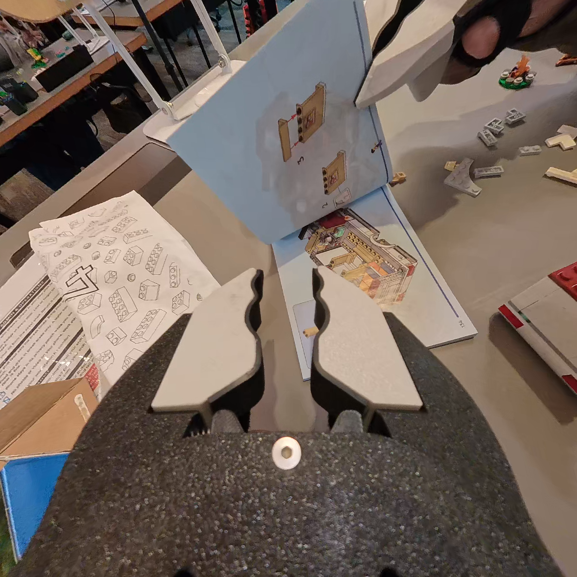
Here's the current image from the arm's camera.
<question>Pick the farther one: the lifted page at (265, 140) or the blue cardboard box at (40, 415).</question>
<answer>The blue cardboard box lies farther out.</answer>
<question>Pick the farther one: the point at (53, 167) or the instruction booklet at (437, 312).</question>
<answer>The point at (53, 167) lies farther out.</answer>
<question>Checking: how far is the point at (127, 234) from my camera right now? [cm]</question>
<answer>Close to 23.2 cm.</answer>
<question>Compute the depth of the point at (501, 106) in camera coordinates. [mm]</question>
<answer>Around 267 mm.</answer>
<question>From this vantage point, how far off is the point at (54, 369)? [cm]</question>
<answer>It's roughly 23.3 cm from the lens.</answer>
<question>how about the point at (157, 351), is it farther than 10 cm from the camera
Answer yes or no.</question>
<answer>No.</answer>
